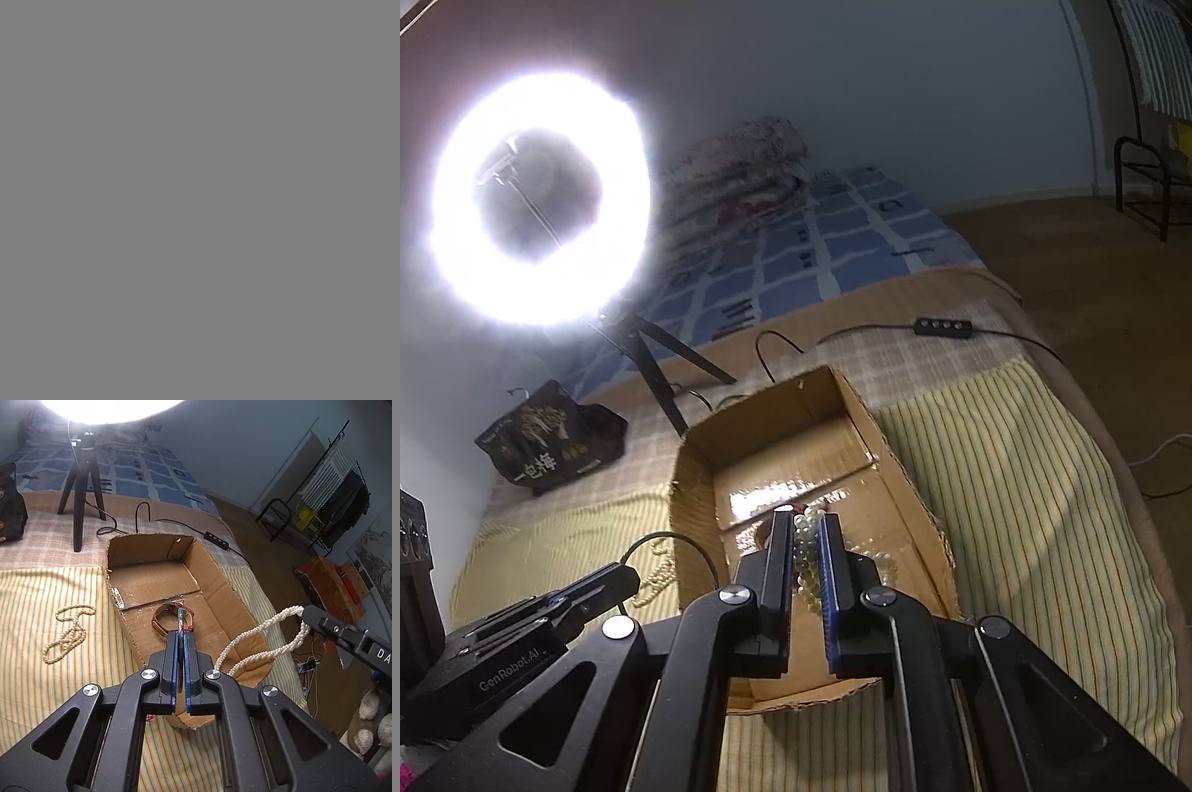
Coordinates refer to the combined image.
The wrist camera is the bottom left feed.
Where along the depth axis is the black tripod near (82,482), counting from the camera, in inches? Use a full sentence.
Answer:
The black tripod near (82,482) lies at roughly 8.3 inches from the camera.
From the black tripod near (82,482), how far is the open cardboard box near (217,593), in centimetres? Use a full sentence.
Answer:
The direct distance between the black tripod near (82,482) and the open cardboard box near (217,593) works out to 29.4 centimetres.
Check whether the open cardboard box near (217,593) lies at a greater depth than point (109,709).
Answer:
Yep
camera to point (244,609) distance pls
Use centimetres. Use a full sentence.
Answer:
The distance from the camera to point (244,609) is 28.3 centimetres.
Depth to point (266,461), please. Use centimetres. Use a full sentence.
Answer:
Relative to the camera, point (266,461) sits at a depth of 144.5 centimetres.
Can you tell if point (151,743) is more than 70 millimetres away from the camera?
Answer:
Yep
